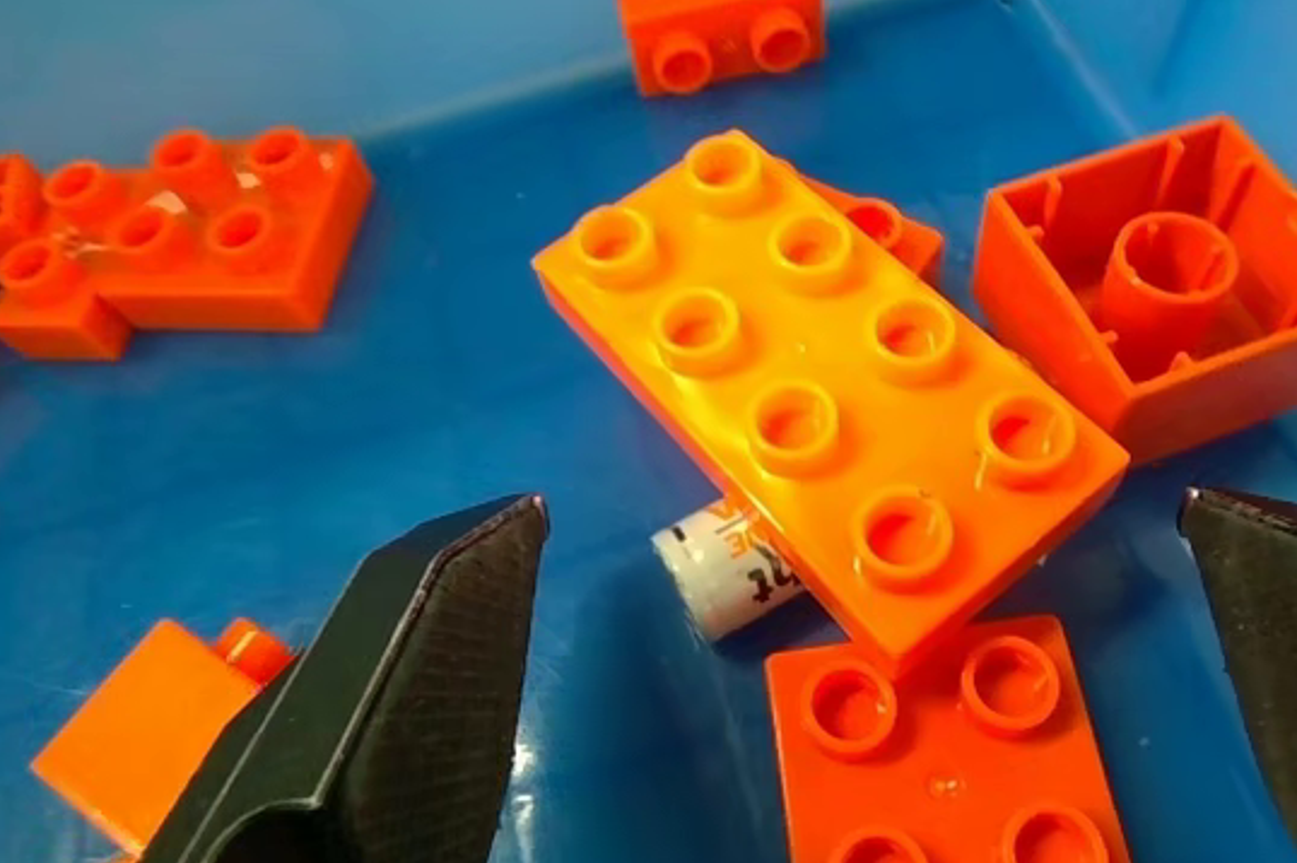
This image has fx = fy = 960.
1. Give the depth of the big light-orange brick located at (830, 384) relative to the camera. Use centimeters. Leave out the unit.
10.0
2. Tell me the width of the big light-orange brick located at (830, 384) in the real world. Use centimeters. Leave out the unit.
3.3
